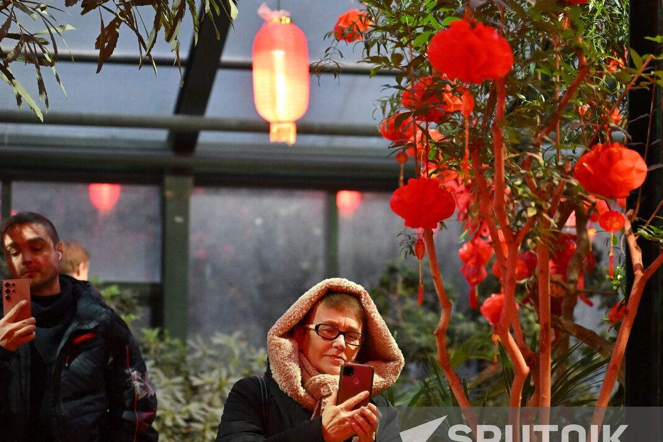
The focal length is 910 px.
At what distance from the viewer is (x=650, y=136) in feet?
7.47

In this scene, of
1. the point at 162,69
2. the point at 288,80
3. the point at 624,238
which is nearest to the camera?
the point at 624,238

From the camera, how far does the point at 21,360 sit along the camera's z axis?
8.55 ft

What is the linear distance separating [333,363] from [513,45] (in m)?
0.84

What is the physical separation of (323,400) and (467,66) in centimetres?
82

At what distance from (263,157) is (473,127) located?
4806mm

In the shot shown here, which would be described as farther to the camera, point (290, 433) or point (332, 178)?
point (332, 178)

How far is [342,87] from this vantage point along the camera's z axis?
6.52 m

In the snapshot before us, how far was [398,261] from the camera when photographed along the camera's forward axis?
6.53m

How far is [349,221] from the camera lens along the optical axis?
7.18m

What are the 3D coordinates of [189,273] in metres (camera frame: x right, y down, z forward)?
(-1.08, 0.40, 6.90)

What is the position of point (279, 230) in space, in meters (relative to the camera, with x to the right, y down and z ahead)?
(-0.41, 0.07, 7.11)

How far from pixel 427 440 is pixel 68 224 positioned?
438 centimetres

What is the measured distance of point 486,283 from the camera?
6.19m

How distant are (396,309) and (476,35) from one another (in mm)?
4848

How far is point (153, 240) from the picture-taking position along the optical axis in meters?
6.87

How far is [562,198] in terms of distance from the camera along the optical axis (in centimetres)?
283

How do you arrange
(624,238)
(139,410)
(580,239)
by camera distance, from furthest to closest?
(580,239) → (139,410) → (624,238)

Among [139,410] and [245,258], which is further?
[245,258]

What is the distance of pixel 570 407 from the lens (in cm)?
302

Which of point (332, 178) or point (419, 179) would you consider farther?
point (332, 178)

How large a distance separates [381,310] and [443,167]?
417 cm

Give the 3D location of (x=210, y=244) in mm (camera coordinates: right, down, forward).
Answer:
(-923, 181, 6981)
